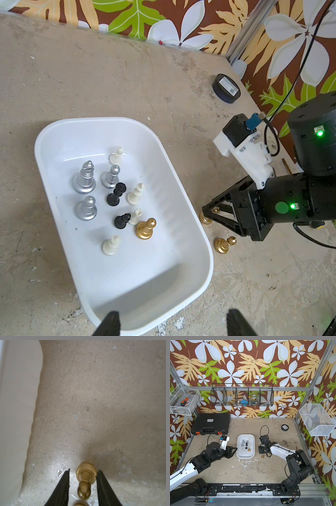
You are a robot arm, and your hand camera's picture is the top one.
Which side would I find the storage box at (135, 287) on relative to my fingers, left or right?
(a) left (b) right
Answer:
a
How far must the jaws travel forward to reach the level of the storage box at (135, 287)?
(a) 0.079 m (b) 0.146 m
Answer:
b
